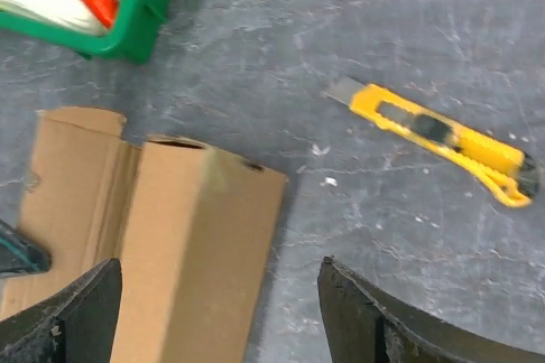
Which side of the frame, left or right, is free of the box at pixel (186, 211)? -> right
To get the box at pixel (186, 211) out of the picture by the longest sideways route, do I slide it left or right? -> right
